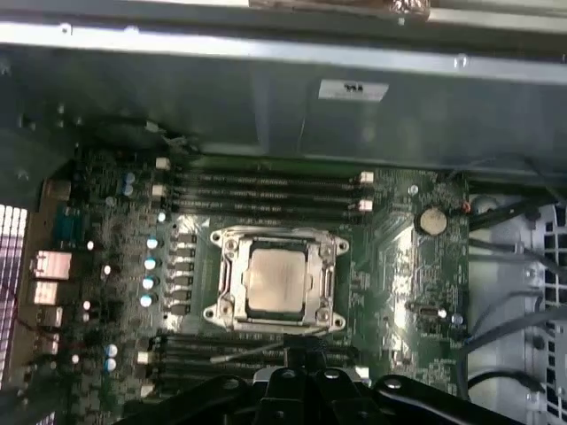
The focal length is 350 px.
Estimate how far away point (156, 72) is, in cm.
15.0
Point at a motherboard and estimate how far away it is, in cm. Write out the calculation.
Pixel: (219, 256)
Endpoints: (80, 286), (467, 286)
Apparent size = 467 - 80 = 387 px
Actual size: about 29.0 cm
Depth = focal length * actual size / apparent size = 350 * 29.0 / 387 = 26.2 cm
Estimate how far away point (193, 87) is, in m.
0.167
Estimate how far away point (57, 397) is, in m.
0.240
